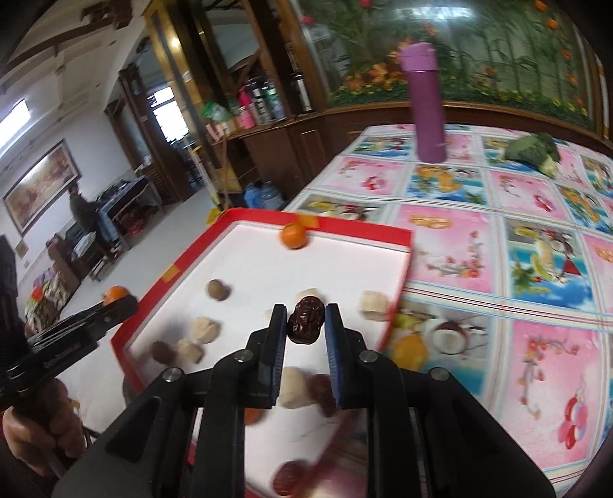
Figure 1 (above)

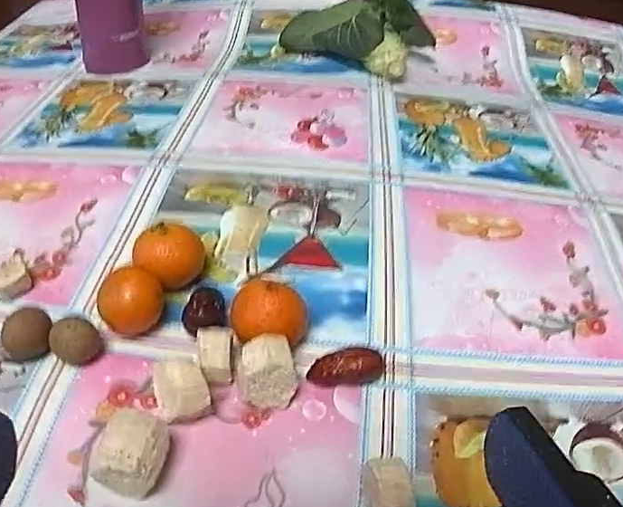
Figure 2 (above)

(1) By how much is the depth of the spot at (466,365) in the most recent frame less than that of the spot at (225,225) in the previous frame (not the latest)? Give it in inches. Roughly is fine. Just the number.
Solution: 4
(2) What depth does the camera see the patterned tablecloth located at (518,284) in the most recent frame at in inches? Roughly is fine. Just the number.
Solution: 11
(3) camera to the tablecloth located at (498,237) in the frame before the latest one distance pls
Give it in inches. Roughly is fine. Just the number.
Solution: 8
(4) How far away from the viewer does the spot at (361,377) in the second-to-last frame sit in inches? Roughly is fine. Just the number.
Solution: 3
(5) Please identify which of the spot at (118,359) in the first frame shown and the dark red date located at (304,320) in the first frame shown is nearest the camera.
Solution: dark red date located at (304,320) in the first frame shown
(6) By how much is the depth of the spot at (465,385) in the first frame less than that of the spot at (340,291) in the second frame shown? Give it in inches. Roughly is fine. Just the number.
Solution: 6
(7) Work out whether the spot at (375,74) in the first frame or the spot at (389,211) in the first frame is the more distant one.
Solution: spot at (375,74) in the first frame
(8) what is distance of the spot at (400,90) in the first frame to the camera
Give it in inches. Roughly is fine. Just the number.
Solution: 39
